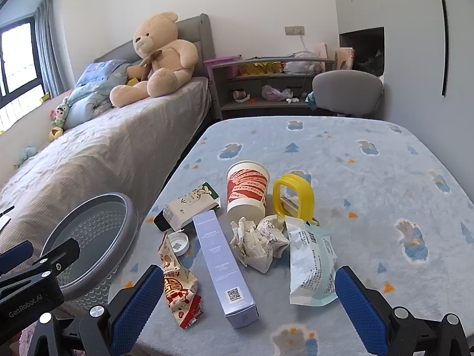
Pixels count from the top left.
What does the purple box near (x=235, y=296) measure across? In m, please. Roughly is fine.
0.03 metres
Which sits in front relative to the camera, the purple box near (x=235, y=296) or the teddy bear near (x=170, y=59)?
the purple box
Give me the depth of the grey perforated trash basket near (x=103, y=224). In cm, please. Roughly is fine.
43 centimetres
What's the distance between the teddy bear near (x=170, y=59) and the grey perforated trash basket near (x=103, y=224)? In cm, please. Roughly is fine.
147 centimetres
